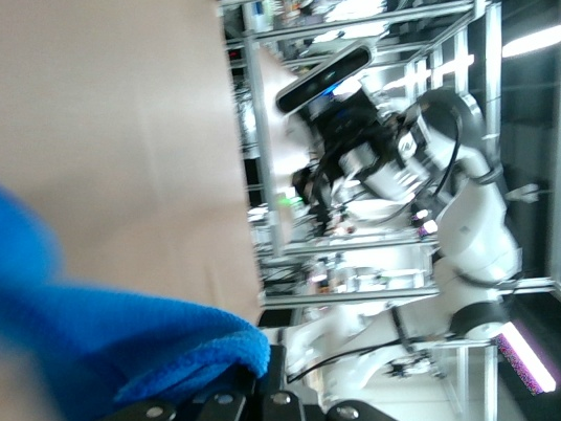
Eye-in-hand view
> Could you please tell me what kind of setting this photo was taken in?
It looks like a robotics lab or workspace with metal framing and a plain, light-coloured work surface.
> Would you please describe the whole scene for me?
The view appears turned sideways, with a plain, light-coloured surface filling much of the left side and a fuzzy blue fabric item near the bottom left, by dark gripper parts. On the right is a white robot arm with a dark camera-like device mounted near its end. Metal framing and bright lights are visible behind it.
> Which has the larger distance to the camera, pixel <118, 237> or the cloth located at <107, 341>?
pixel <118, 237>
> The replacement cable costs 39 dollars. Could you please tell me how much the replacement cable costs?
39 dollars
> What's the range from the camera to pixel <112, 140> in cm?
~70.2 centimetres
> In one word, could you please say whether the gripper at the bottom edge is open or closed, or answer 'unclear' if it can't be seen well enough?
Unclear
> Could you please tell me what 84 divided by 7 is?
It is 12
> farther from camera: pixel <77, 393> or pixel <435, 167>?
pixel <435, 167>
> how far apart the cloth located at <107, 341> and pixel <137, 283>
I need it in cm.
~60.3 centimetres
